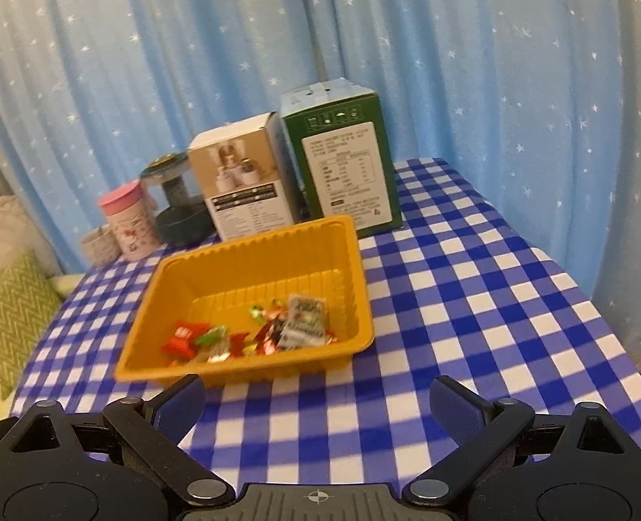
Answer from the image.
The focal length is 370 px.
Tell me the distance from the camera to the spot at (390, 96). 0.711 m
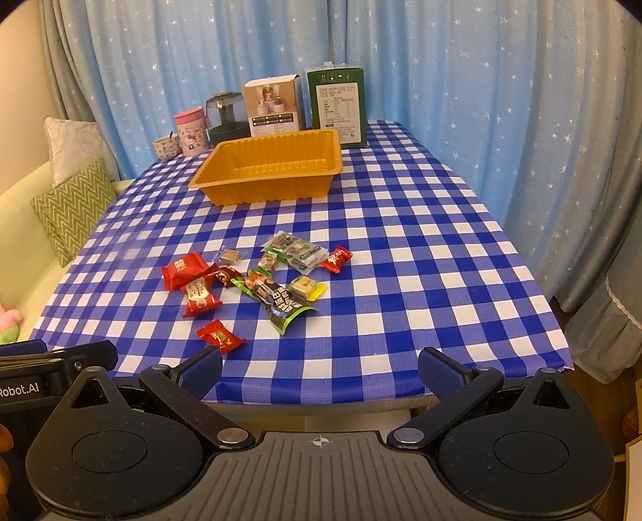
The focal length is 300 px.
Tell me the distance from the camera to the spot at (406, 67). 0.763 m
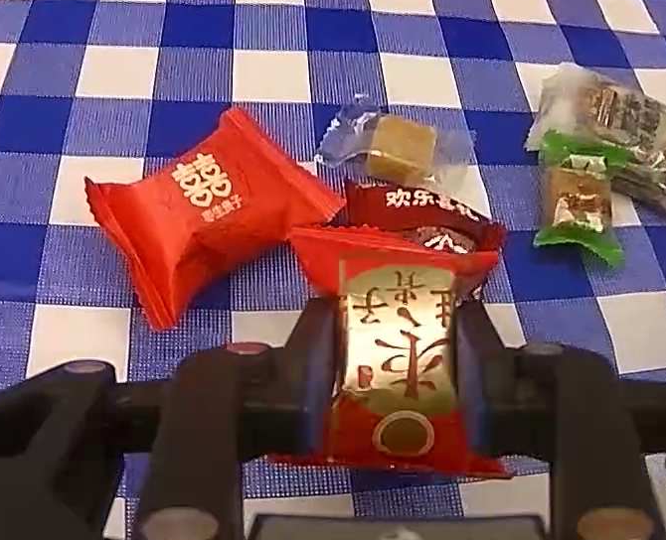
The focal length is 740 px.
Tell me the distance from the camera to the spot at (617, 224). 0.242 m
